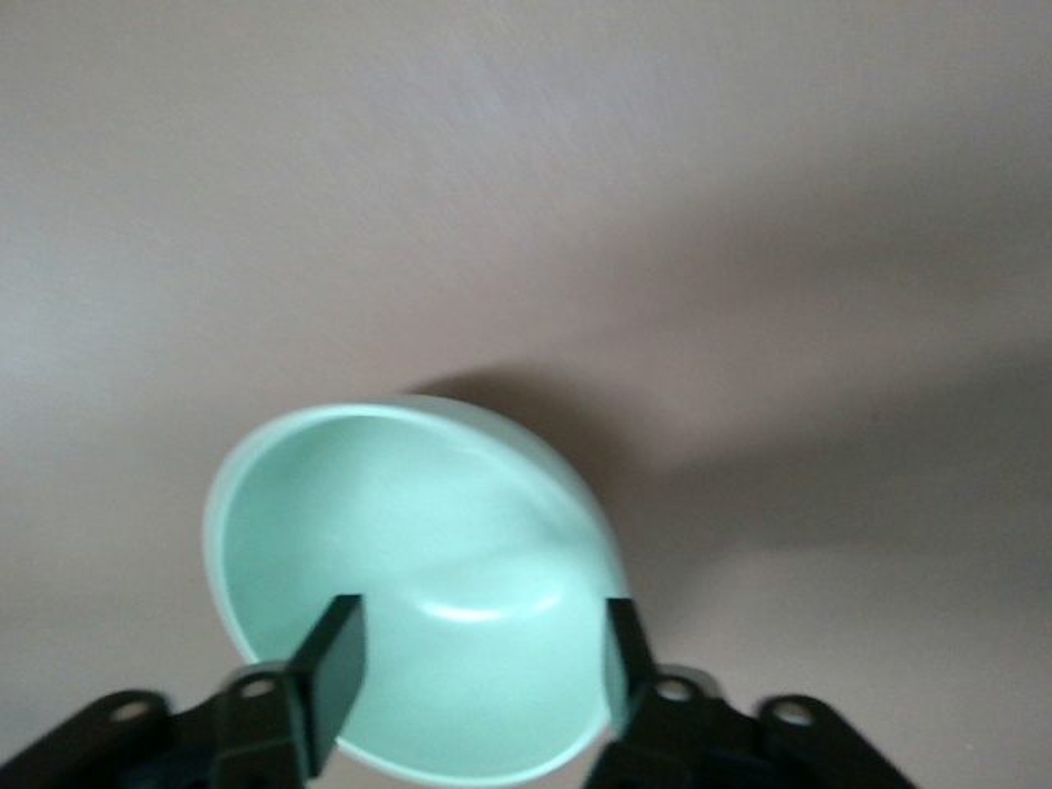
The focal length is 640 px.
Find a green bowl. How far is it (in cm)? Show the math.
Location: (421, 505)
Opposite edges: (212, 590), (625, 590)
Size in the image = 625 - 212 = 413 px
Real size ≈ 13.3 cm
Depth = focal length × real size / size in the image = 640 × 13.3 / 413 = 20.6 cm
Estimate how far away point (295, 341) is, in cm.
23.3
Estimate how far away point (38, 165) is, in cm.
23.7
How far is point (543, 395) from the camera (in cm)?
21.4
